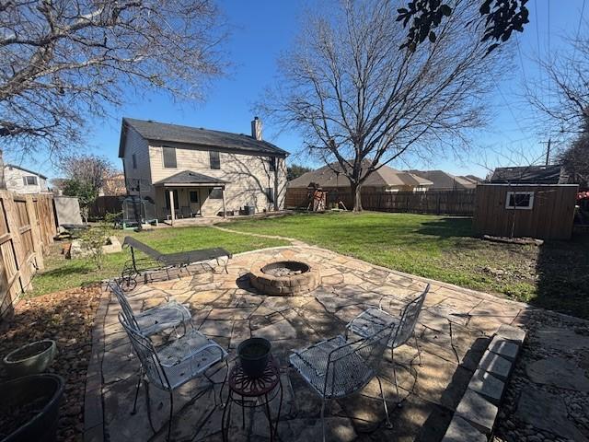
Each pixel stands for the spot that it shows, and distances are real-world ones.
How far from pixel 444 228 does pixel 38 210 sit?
15.6 meters

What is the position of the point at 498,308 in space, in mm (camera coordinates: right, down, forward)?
(3222, 1375, 4141)

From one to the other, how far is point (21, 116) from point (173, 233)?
6.38 metres

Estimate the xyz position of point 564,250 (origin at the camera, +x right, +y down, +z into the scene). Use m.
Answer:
(7.77, 0.83, 7.53)

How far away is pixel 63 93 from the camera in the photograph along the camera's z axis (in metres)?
8.23

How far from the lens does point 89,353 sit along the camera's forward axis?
3139 millimetres

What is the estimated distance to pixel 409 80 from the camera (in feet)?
50.2

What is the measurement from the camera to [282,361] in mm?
2869

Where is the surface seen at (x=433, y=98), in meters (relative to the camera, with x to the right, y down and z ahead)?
(8.21, -7.18, 15.43)

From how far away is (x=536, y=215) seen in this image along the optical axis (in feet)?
29.1

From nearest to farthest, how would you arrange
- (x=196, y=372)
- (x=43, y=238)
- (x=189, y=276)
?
(x=196, y=372), (x=189, y=276), (x=43, y=238)

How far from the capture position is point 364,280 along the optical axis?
5324 millimetres

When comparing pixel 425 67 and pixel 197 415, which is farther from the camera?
pixel 425 67

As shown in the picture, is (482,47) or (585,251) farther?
(482,47)

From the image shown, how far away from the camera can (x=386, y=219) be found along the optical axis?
15.5 meters

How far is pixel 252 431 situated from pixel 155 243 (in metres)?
9.42

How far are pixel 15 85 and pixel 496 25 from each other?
10.7 m

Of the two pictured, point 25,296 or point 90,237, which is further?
point 90,237

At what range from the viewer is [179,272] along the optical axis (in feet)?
19.2

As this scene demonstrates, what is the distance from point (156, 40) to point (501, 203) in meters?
12.2

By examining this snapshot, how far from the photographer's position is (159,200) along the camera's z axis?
17031mm

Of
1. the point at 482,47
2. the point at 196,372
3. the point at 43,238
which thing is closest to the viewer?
the point at 196,372

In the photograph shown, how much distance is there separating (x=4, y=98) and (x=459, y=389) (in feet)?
38.5
